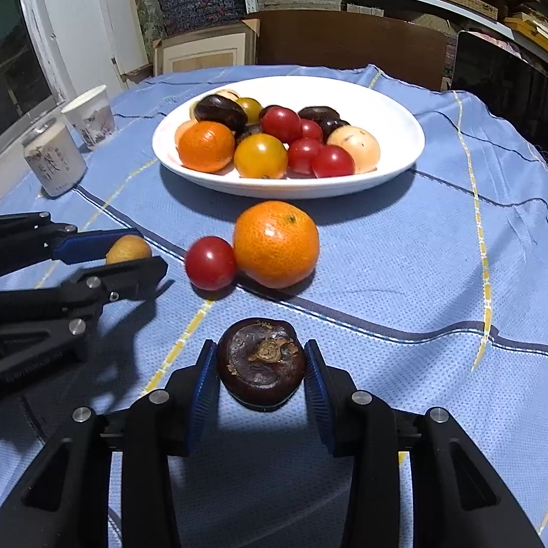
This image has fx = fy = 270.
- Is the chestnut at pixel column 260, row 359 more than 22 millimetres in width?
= Yep.
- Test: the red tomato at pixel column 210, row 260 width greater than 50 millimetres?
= Nope.
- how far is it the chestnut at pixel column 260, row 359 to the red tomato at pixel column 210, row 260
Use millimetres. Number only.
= 58
